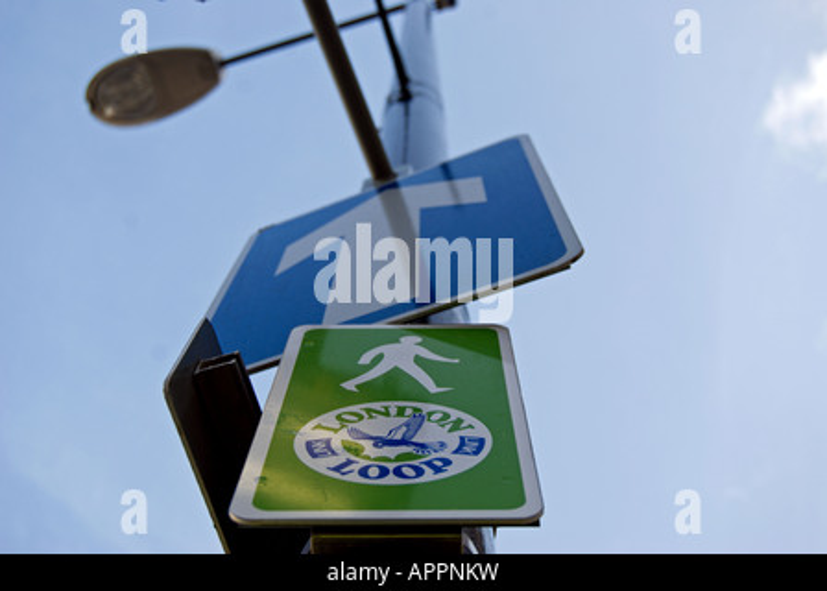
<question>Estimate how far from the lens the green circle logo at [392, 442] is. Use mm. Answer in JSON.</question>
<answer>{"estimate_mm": 838}</answer>
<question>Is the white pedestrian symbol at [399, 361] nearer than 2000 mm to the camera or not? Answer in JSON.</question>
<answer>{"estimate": true}</answer>
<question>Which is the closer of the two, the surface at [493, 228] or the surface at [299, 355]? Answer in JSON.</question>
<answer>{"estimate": "surface at [299, 355]"}</answer>
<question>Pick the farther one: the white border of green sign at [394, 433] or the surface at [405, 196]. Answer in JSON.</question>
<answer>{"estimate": "surface at [405, 196]"}</answer>
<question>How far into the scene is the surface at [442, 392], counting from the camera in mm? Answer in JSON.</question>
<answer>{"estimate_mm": 902}</answer>
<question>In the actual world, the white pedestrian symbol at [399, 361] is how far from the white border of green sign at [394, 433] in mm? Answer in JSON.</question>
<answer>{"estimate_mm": 103}</answer>
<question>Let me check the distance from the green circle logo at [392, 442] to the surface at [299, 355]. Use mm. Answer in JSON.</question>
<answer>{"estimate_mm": 152}</answer>
